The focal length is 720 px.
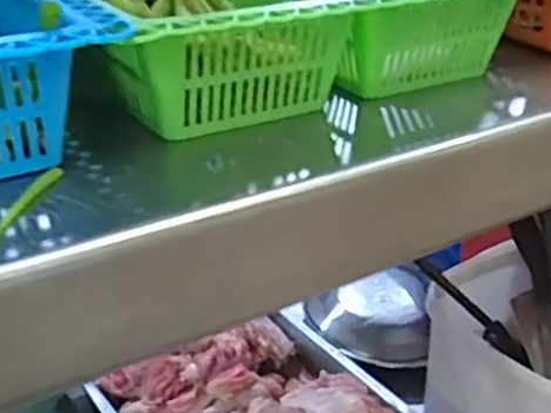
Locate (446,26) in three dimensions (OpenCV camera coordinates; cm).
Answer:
(8.0, -8.3, 34.2)

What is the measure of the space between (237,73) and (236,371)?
519mm

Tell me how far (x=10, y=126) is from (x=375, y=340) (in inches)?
27.03

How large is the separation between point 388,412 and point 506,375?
6.18 inches

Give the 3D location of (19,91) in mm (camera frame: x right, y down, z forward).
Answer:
(-84, -37, 243)

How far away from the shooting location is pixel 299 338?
84.7cm

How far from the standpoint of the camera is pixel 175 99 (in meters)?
0.28

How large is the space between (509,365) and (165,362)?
0.36m

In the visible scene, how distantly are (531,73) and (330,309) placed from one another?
53.1cm

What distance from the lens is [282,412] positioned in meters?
0.67

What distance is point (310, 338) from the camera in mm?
839

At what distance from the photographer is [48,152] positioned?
261 mm

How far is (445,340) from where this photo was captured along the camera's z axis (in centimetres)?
67.7

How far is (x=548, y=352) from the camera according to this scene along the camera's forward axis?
732 millimetres

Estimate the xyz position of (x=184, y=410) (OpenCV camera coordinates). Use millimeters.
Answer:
(-94, 212, 728)

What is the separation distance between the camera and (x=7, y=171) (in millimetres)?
256

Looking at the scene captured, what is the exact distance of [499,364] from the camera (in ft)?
2.00
